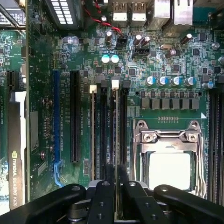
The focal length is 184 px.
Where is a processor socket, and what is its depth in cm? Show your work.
Location: (170, 161)
Opposite edges: (140, 158), (203, 159)
Size in pixels = sqrt((203 - 140)^2 + (159 - 158)^2) = 63 px
Actual size: about 6.7 cm
Depth = focal length * actual size / size in pixels = 184 * 6.7 / 63 = 19.6 cm
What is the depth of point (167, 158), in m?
0.185
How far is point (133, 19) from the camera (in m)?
0.170
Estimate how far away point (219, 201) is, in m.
0.193
